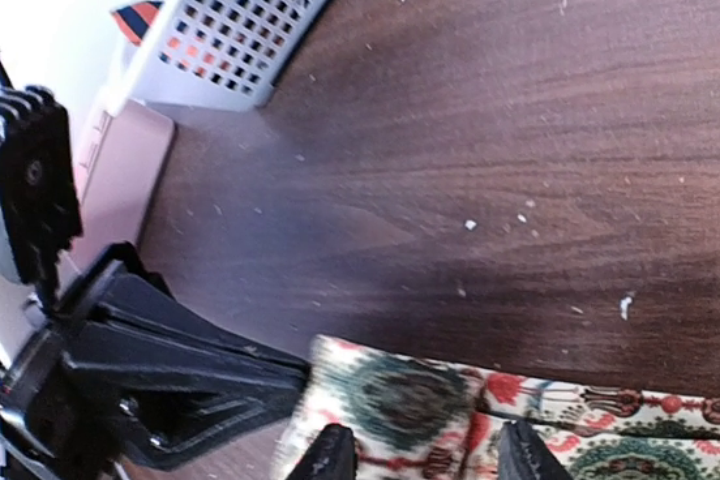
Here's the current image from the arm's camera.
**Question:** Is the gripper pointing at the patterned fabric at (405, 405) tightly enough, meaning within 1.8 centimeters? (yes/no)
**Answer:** yes

